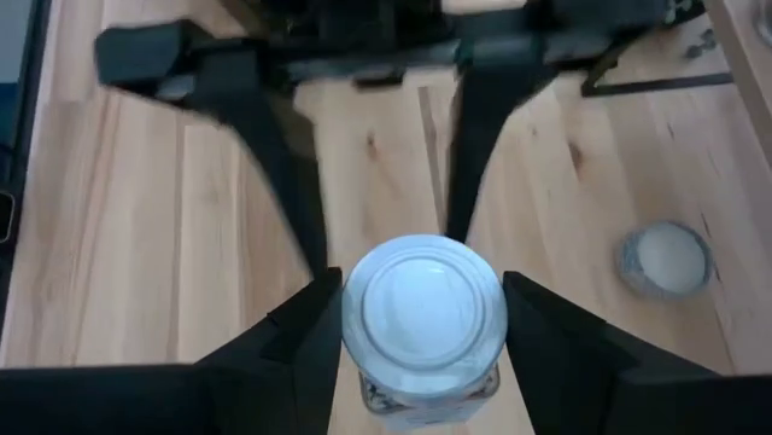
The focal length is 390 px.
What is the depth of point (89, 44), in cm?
38.6
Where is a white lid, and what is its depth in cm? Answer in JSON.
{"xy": [425, 306], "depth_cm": 10.0}
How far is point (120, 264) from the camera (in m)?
0.327
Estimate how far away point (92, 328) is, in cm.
31.3
